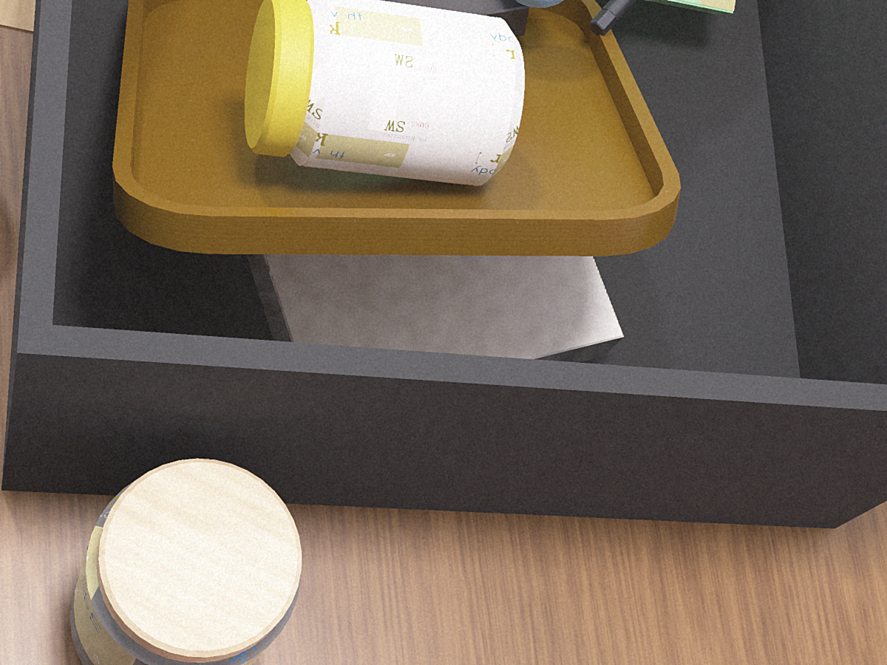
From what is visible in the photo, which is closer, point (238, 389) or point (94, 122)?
point (238, 389)

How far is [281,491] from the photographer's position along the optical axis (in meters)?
0.738

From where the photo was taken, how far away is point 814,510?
0.794 metres

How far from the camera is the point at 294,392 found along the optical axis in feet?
2.027

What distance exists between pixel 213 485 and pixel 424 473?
116 mm

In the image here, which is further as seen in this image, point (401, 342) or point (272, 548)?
point (401, 342)

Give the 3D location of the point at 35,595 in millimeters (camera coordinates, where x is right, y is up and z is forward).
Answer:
(-174, -112, 713)

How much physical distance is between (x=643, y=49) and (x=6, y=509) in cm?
41.4

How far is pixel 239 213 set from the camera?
63.2 centimetres

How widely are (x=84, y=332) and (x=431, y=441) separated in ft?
0.525

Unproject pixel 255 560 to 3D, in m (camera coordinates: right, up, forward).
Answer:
(-0.071, -0.086, 0.627)

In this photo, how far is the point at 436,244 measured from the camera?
648mm

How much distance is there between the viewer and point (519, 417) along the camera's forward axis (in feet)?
2.139

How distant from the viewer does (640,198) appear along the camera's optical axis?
0.695m

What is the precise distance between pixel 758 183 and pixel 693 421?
0.261m

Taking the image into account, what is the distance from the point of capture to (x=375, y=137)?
2.108ft

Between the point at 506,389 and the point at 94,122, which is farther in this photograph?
the point at 94,122
